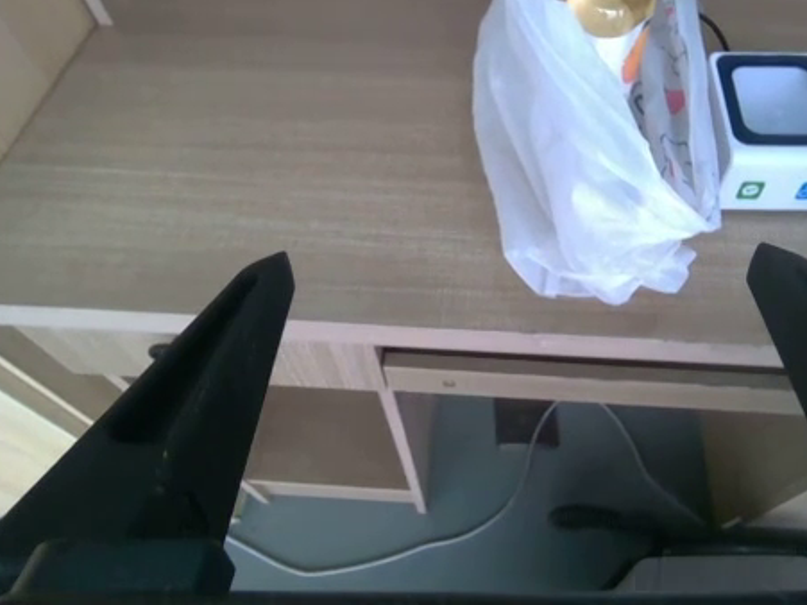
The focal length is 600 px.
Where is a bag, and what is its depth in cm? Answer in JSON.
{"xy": [603, 194], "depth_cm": 31.8}
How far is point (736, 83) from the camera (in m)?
0.43
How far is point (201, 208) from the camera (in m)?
0.44
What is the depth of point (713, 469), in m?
0.97
